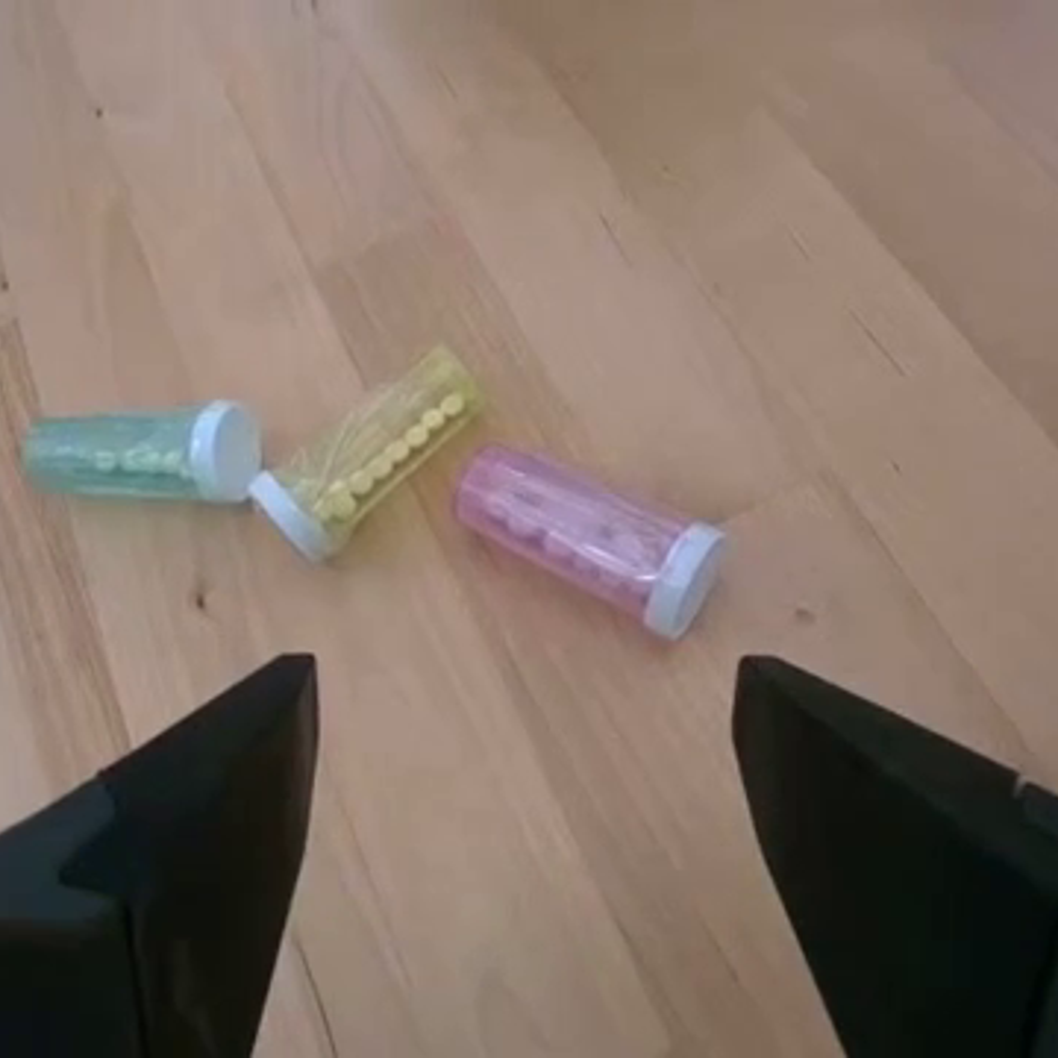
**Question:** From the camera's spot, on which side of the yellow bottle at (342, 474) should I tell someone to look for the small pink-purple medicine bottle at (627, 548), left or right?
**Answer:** Right.

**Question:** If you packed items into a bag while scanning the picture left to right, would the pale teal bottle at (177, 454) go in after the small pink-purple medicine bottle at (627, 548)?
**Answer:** No.

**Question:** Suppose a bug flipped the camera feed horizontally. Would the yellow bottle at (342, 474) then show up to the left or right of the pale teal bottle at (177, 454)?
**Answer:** Left.

